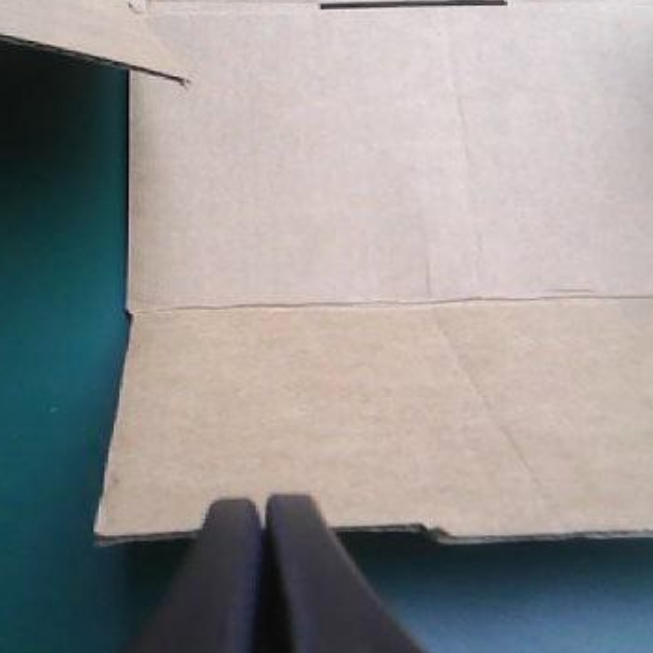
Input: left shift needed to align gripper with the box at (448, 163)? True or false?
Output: False.
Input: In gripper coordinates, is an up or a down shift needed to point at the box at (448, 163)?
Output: Up.
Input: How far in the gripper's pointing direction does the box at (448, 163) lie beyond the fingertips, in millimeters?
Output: 148 millimeters.
